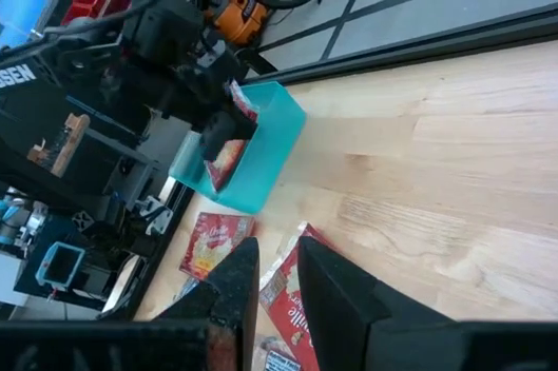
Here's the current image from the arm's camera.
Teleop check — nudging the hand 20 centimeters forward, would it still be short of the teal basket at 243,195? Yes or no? Yes.
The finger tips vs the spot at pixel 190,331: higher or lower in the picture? The finger tips are higher in the picture.
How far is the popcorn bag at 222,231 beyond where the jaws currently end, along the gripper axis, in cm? Around 37 centimeters.
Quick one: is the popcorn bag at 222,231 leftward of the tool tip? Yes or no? Yes.
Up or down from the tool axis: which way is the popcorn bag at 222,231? In the gripper frame, the vertical direction toward the popcorn bag at 222,231 is down.
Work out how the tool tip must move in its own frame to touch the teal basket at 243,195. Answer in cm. Go 1 centimeter left, 11 centimeters down and 33 centimeters forward.
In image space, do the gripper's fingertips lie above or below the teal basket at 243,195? In the picture, the gripper's fingertips are below the teal basket at 243,195.
